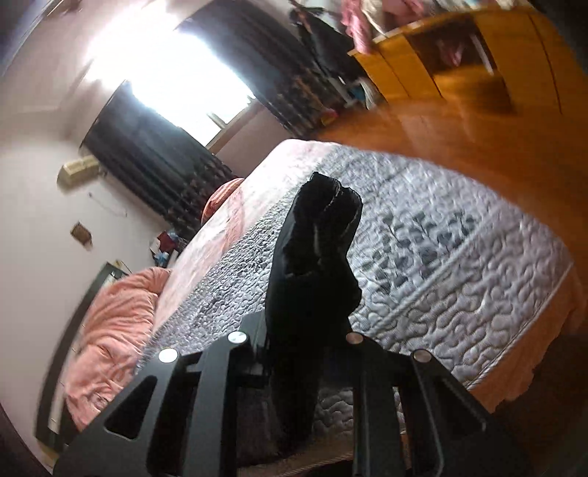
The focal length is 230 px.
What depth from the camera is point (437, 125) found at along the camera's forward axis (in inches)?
46.88

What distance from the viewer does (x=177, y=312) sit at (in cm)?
93.0

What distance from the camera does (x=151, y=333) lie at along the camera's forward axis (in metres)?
1.084

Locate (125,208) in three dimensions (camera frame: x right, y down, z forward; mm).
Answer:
(-2468, -464, 2596)

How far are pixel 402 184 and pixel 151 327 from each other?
146.0 cm

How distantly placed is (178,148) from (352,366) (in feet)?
11.362

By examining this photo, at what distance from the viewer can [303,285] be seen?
0.254 ft

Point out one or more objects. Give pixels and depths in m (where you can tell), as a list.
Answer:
- bedspread (459, 287): 0.249 m
- pants (312, 264)

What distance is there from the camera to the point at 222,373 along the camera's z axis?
0.060 m

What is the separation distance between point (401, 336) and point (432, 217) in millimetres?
207

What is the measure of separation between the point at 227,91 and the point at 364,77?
196.9 cm

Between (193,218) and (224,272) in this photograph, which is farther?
(193,218)

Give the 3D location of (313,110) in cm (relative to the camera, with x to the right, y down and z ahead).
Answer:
(28.3, -195.2, 298.2)

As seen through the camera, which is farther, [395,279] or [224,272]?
[224,272]

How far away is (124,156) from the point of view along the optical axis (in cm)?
252.5

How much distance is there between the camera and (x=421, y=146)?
1201 mm

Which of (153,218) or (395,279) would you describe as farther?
(153,218)

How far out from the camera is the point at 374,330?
305 mm
